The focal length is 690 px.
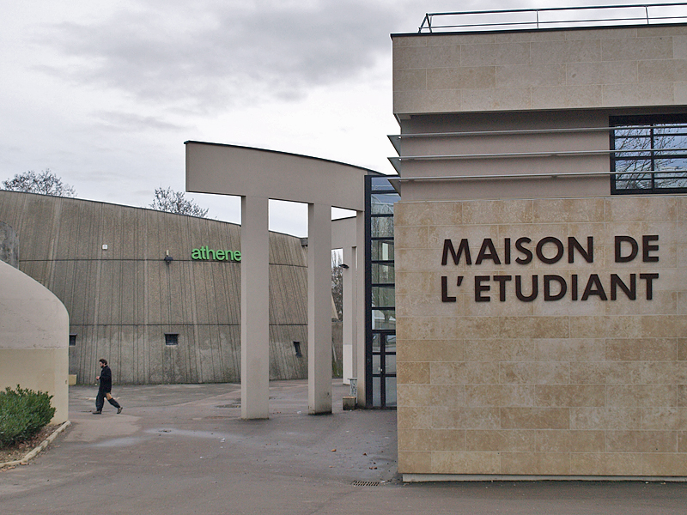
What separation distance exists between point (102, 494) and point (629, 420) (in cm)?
797

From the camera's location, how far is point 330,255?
20234 millimetres

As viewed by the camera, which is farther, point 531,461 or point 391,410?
point 391,410

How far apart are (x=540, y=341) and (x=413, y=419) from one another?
90.4 inches

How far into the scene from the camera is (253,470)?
11953 mm

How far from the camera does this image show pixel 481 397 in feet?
34.5

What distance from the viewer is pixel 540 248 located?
1073 cm

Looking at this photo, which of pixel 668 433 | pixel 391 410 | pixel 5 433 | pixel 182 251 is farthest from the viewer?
pixel 182 251

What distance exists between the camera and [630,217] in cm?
1064

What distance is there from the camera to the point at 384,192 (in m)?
22.5

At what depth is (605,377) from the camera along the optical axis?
1038cm

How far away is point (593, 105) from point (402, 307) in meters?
4.41

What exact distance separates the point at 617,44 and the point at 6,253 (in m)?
25.3

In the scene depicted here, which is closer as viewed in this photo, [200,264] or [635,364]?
[635,364]

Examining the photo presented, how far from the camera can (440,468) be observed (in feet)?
34.2

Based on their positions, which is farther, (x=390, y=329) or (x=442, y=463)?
(x=390, y=329)

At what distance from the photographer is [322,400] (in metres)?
19.8

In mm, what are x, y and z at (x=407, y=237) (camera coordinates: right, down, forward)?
(1021, -322, 10938)

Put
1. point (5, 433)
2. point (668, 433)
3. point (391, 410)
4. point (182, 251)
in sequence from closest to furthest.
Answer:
point (668, 433) → point (5, 433) → point (391, 410) → point (182, 251)

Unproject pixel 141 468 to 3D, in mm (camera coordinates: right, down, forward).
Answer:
(-3618, 3772, 12258)

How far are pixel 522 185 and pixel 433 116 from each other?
1849 mm

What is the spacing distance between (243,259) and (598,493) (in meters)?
11.4

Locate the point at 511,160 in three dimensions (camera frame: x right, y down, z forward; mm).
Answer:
(2716, -1563, 11086)
